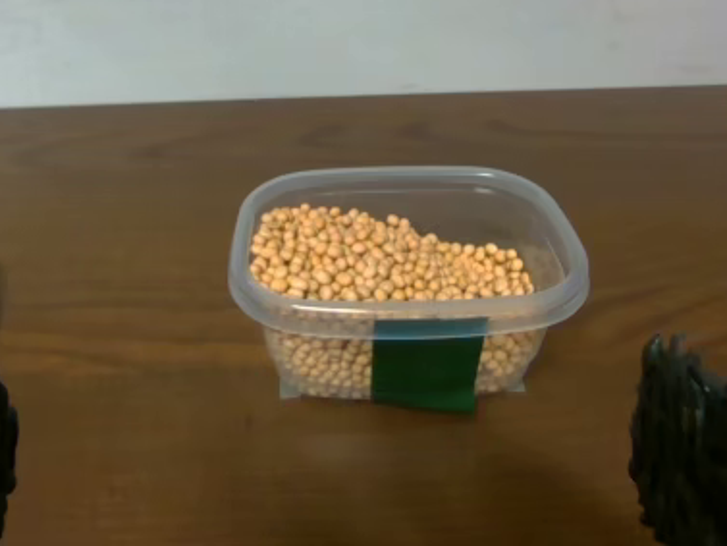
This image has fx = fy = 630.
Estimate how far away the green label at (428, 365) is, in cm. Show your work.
Actual size ≈ 4.4 cm
Opposite edges: (373, 365), (477, 365)
Size in the image = 477 - 373 = 104 px
Distance from the camera = focal length · actual size / size in the image = 630 · 4.4 / 104 = 26.7 cm
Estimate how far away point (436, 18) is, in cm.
56.6
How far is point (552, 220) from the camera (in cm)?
30.2
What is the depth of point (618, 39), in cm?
58.0
